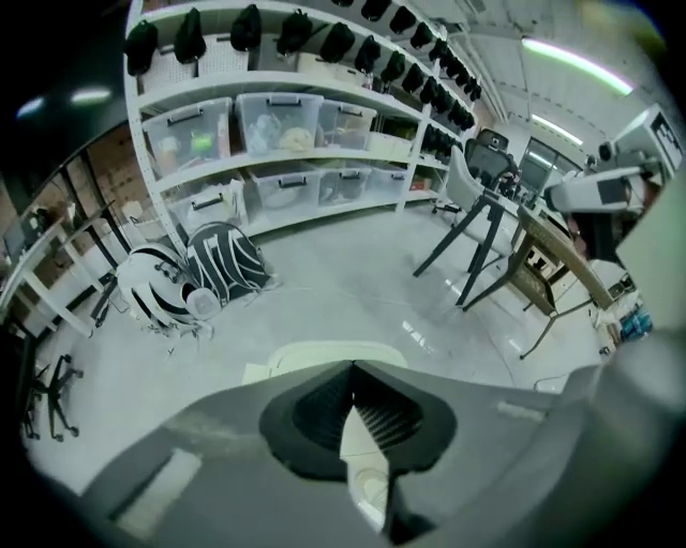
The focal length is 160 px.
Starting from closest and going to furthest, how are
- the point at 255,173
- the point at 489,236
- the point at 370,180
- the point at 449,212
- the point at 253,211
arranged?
the point at 489,236
the point at 255,173
the point at 253,211
the point at 370,180
the point at 449,212

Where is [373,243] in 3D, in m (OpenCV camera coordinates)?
(0.208, -0.261, 1.230)

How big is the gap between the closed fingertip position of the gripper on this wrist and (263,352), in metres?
0.681

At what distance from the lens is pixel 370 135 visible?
0.937m

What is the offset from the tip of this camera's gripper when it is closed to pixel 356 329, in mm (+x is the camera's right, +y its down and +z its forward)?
(37, 193, 630)

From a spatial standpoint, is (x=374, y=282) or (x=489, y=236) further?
(x=374, y=282)

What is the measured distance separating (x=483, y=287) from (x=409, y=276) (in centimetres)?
62.3

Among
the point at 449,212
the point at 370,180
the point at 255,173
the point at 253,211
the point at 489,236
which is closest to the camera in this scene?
the point at 489,236

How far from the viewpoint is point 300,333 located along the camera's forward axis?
27.47 inches

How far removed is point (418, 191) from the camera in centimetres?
185.0

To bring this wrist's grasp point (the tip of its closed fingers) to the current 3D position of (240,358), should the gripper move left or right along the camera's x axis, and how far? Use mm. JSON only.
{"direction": "left", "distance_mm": 463}

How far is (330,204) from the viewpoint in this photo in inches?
47.92

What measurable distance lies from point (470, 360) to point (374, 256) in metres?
0.855

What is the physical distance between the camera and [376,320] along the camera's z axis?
0.781 meters

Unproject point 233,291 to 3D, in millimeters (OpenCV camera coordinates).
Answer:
(-574, 74, 719)

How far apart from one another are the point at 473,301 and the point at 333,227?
3.755ft

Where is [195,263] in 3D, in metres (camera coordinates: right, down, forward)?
(-0.639, -0.056, 0.538)

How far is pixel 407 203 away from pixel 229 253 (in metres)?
2.073

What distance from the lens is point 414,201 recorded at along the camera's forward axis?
81.30 inches

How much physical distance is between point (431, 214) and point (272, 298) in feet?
6.559

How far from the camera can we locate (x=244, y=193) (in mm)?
855

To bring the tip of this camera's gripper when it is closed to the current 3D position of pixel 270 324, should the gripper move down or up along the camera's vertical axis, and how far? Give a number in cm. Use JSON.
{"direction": "down", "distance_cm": 17.3}

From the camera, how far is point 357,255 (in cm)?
111.0

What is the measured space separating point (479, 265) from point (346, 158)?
131.8 cm

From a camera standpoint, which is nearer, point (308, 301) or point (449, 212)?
point (308, 301)

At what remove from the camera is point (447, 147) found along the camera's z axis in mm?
1306

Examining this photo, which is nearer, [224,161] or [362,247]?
[224,161]
